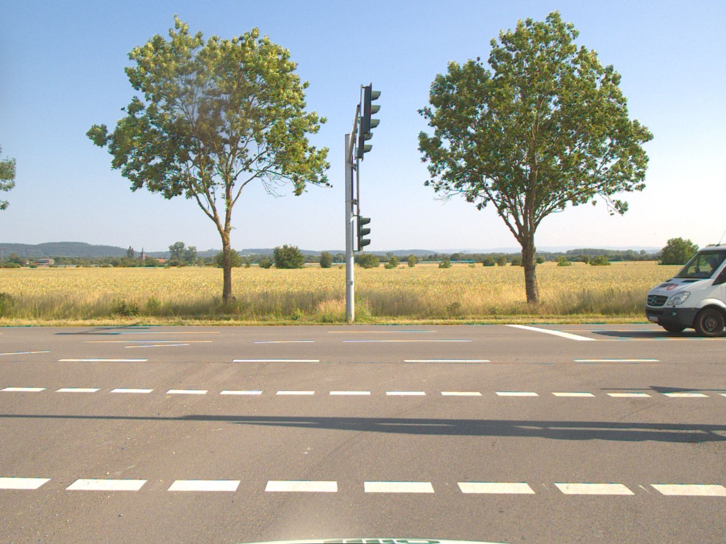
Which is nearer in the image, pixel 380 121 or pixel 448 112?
pixel 380 121

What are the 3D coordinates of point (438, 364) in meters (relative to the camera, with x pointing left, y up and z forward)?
(-1.26, -1.48, 12.28)

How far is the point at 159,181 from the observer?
34.9 metres

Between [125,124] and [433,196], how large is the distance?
572 inches

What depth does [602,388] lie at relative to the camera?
9715 mm

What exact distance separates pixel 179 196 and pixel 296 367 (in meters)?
27.3

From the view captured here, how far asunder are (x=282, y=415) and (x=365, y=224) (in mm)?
18004

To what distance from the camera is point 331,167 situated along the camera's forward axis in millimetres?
34144

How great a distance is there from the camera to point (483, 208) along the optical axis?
1513 inches

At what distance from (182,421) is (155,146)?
28447mm

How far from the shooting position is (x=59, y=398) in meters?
8.74

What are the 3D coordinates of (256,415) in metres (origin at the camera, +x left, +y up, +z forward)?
(1.13, -1.45, 7.74)

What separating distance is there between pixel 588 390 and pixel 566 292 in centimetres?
2944

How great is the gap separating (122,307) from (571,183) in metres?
20.8

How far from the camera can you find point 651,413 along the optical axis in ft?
26.2

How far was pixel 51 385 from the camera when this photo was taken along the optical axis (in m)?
9.54

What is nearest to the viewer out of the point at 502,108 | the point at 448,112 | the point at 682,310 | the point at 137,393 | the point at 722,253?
the point at 137,393

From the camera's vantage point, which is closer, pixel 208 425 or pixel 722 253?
pixel 208 425

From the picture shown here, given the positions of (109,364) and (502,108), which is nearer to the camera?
(109,364)

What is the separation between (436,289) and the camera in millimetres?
40576

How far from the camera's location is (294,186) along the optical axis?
34275 mm

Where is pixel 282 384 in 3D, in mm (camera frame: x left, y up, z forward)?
(1096, -1453, 9916)

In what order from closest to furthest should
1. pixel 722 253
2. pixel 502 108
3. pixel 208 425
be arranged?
pixel 208 425
pixel 722 253
pixel 502 108
